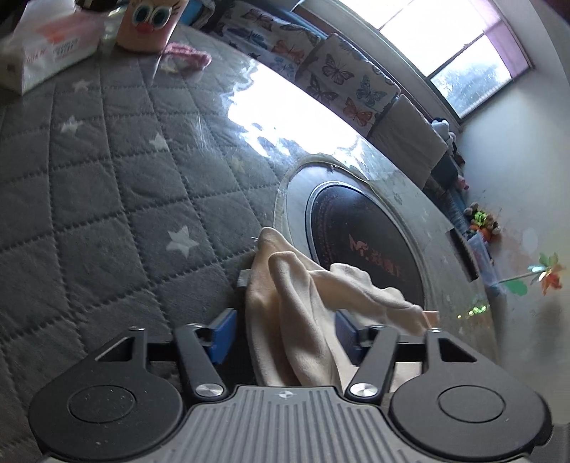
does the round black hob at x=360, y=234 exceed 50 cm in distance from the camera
nope
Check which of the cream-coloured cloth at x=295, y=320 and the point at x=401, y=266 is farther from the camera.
the point at x=401, y=266
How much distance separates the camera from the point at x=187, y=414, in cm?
5.0 cm
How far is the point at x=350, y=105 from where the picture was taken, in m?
1.512 m
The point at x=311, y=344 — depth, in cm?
14.7 cm
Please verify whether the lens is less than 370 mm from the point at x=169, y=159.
yep
